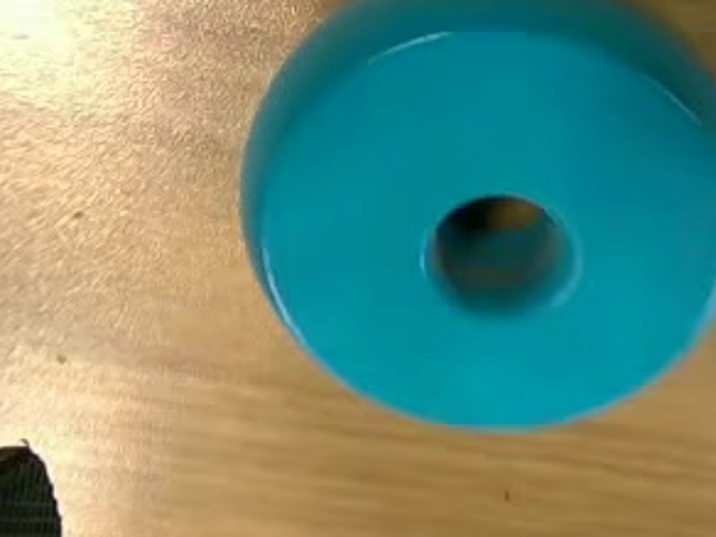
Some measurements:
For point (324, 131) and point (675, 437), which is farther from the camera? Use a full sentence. Comparing point (675, 437) and point (324, 131), the more distant object is point (675, 437).
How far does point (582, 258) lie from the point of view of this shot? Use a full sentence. The camera's distance to point (582, 258) comes out to 11.0 cm.
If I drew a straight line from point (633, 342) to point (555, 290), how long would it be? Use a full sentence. The Euclidean distance from point (633, 342) to point (555, 290) measures 1.2 cm.
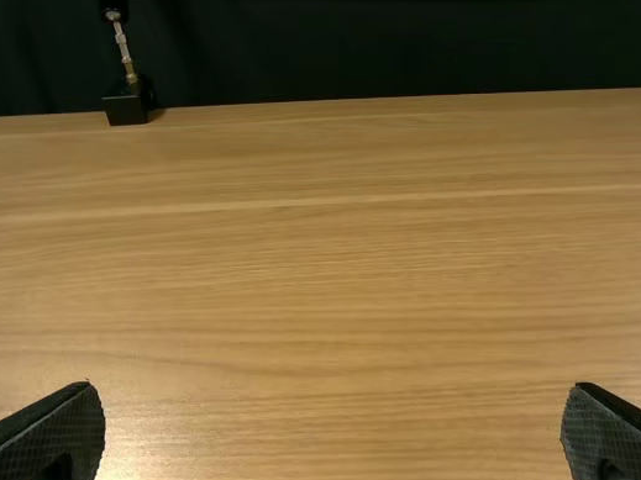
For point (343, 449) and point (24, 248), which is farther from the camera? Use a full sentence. Comparing point (24, 248) and point (343, 449), the more distant object is point (24, 248).
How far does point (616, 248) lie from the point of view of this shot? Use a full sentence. The camera's distance to point (616, 248) comes out to 34.6 cm.
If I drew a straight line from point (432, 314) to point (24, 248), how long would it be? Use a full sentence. The Euclidean distance from point (432, 314) to point (24, 248) measures 32.1 cm.
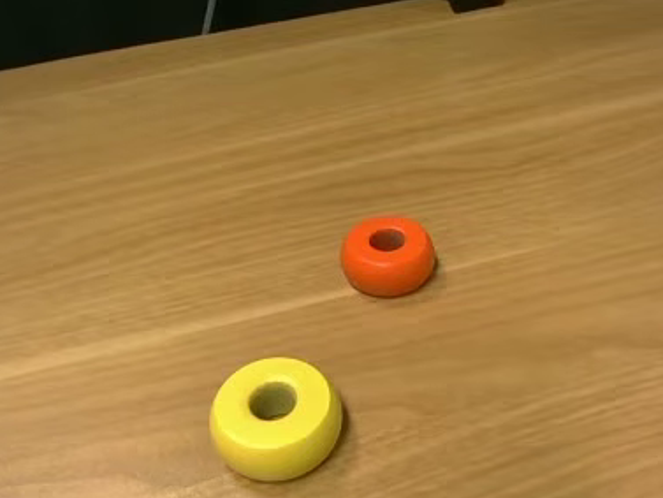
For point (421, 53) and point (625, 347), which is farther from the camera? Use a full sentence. Comparing point (625, 347) and point (421, 53), the more distant object is point (421, 53).
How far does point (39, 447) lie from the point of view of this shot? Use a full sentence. The camera's distance to point (39, 447) comes out to 26.4 cm.
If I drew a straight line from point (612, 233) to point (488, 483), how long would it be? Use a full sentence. The Euclidean distance from point (612, 233) to point (488, 483) measures 16.1 cm.
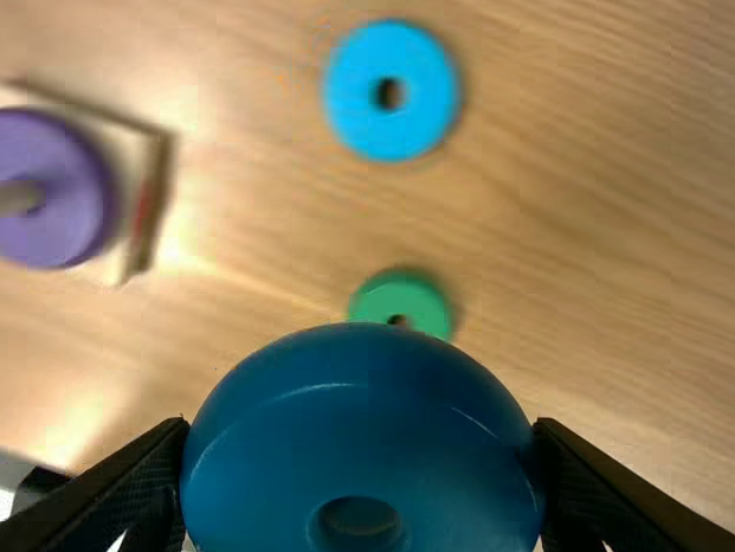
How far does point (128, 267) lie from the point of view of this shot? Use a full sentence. The camera's distance to point (128, 267) comes out to 24.6 cm.
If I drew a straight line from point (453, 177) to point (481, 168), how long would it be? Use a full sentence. The Euclidean distance from point (453, 177) to point (481, 168) measures 1.4 cm.
